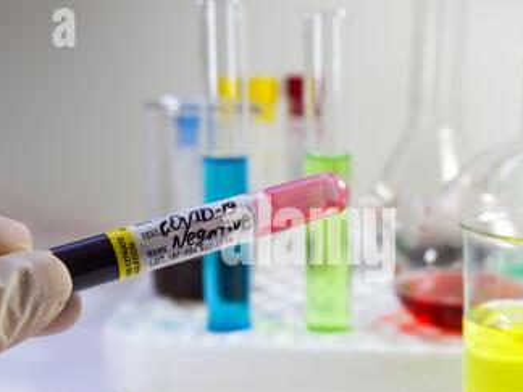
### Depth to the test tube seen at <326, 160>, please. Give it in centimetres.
53.9

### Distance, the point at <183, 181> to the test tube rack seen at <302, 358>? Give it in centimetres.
11.2

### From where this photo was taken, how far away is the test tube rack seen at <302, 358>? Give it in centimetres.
52.6

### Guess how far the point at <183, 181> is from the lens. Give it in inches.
23.7

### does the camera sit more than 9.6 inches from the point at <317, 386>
yes

